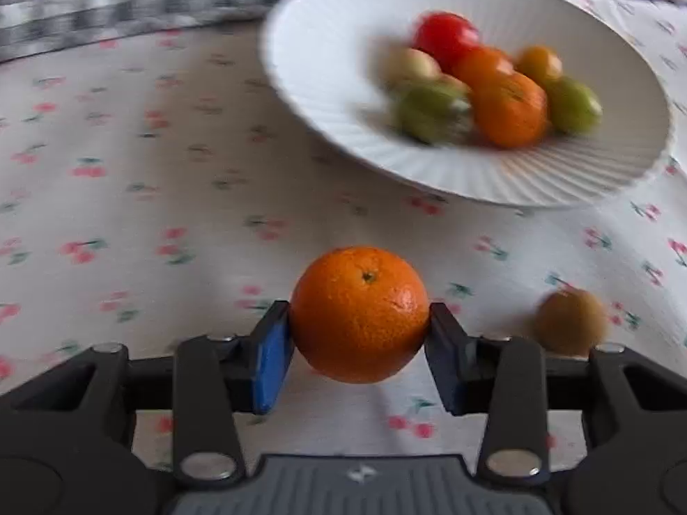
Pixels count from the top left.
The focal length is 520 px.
i need the depth for the white ribbed plate
1: 27.8 cm 2: 16.9 cm 3: 45.5 cm
1
Set the gripper width for the large orange located at 357,303: how wide is it?
1: 2.0 cm 2: 3.7 cm
2
Which is further into the scene, the green fruit located at 574,105 or the large orange located at 357,303?
1: the large orange 2: the green fruit
2
Measure the white ribbed plate located at 326,36 to the red tomato located at 446,36, straight line.
1: 11.6 cm 2: 6.6 cm
2
